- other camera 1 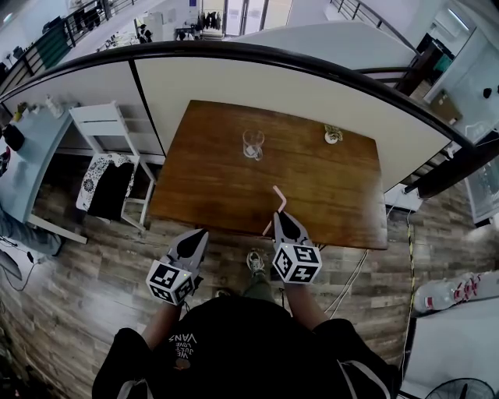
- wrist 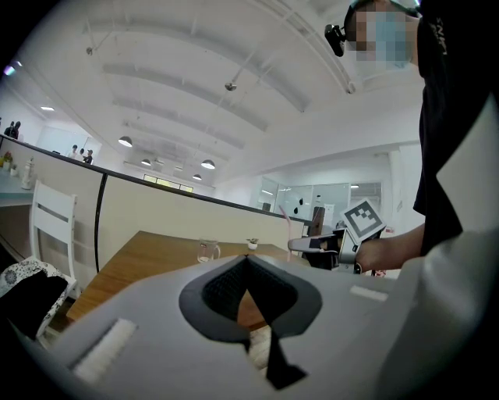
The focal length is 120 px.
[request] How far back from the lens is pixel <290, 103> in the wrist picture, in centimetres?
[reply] 234 centimetres
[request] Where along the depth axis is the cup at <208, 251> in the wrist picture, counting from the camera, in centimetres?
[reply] 44 centimetres
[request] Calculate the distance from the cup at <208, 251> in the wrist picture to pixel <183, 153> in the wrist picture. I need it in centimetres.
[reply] 608 centimetres
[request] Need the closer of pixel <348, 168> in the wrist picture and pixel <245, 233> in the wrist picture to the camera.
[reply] Pixel <245, 233> in the wrist picture
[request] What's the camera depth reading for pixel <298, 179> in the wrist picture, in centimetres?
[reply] 420 centimetres
